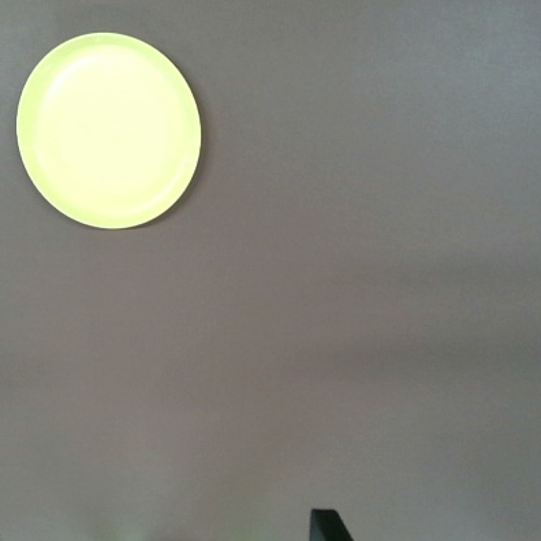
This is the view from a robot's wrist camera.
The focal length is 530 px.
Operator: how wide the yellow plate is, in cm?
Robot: 18.5
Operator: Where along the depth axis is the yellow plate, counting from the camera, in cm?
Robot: 53.5
